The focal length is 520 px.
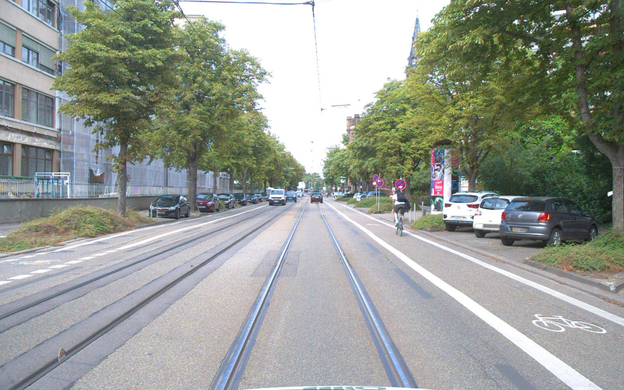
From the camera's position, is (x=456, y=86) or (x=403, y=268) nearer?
(x=403, y=268)

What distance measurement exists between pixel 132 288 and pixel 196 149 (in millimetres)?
30369

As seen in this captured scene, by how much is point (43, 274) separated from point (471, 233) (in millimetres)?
15887

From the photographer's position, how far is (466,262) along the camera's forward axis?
12.1 metres

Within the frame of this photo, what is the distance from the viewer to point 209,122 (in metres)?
34.8

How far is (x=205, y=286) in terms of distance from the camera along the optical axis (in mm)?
8385

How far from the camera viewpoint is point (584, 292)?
8709 millimetres

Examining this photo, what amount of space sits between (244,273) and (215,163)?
127 ft

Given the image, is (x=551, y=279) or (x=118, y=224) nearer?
(x=551, y=279)

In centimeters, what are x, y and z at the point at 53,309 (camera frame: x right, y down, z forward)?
(-344, 146, 684)

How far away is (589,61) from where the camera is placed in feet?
50.7

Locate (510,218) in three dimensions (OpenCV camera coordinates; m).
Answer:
(5.77, 0.77, 15.68)

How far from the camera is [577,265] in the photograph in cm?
1053

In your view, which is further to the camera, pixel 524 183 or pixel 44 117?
pixel 44 117

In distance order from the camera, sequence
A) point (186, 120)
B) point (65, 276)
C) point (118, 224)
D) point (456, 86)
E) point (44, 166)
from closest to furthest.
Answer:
point (65, 276) < point (118, 224) < point (456, 86) < point (186, 120) < point (44, 166)

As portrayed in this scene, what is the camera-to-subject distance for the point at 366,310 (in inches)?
276

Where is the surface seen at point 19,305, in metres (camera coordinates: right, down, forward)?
(-3.99, 1.46, 7.04)

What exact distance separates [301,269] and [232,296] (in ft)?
9.42

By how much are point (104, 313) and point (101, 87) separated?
17.4m

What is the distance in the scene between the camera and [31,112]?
137 feet

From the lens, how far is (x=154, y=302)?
7.17 meters

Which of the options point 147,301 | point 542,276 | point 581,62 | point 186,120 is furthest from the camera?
point 186,120

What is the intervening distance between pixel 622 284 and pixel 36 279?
10075 mm
